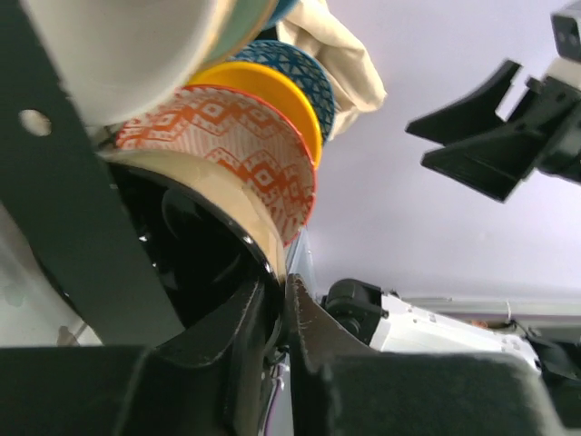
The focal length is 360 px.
gripper axis vs the orange-yellow bowl at (257, 79): inside 0.4 inches? Answer yes or no.

no

gripper axis vs the reddish patterned bowl at (221, 124): inside 2 inches? Answer yes or no.

yes

gripper axis vs the cream cloth at (310, 27): inside 0.78 inches? Answer yes or no.

no

Estimate the camera's range to the reddish patterned bowl at (221, 124).

7.6 inches

Measured only along the gripper's pointing direction, how far away from the fingertips is the blue-white patterned bowl at (277, 54)?

8.6 inches

